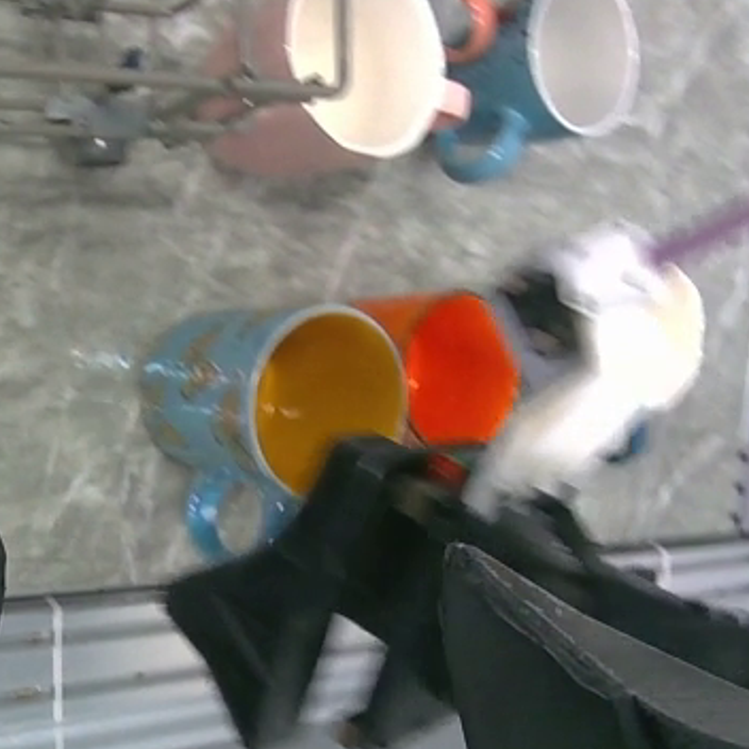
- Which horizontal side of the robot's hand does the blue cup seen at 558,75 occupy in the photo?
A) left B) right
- B
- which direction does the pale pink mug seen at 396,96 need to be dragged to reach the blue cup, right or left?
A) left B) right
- B
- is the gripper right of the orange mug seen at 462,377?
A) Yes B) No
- B
